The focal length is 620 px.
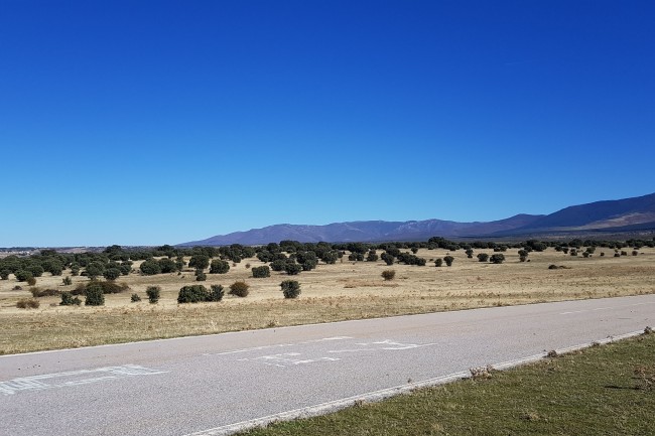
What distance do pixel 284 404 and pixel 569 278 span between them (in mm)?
43109

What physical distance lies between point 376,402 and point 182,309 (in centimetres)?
2076

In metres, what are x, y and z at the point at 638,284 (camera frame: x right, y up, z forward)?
(19.89, -4.25, 39.38)

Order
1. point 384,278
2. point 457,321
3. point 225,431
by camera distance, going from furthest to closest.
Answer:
point 384,278, point 457,321, point 225,431

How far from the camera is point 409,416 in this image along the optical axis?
7750 mm

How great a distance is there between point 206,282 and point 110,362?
39.8 m

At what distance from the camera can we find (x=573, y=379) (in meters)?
9.97

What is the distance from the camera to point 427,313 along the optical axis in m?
22.1

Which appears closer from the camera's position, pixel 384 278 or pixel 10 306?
pixel 10 306

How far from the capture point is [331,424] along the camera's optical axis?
7398mm

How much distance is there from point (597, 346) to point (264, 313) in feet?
42.7

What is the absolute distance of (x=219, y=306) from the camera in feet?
97.2

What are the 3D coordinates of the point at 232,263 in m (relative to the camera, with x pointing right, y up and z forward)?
(-11.23, -5.35, 72.62)

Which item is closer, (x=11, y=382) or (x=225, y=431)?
(x=225, y=431)

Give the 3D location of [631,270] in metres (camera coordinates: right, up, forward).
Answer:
(26.64, -4.59, 53.97)

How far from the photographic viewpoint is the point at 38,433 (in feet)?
23.8

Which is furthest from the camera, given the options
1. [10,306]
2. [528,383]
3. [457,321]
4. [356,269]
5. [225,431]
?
[356,269]

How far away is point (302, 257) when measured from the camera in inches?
2761

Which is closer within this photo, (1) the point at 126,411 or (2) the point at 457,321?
(1) the point at 126,411

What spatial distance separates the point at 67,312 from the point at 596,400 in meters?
24.1

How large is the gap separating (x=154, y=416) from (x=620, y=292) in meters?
30.1

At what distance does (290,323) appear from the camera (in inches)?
762

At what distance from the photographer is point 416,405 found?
27.2ft
